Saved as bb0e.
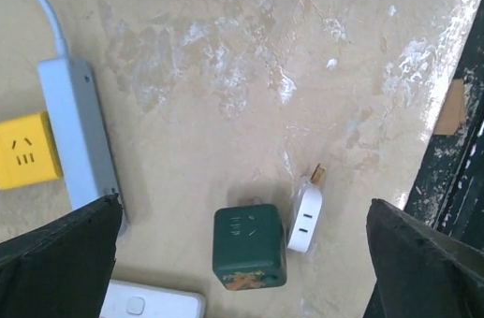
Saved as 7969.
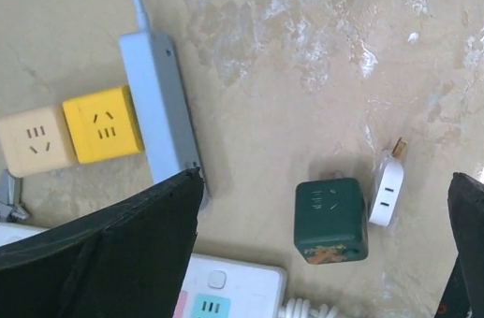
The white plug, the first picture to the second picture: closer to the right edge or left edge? right edge
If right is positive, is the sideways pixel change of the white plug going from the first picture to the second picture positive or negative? positive
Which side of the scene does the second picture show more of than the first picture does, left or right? left
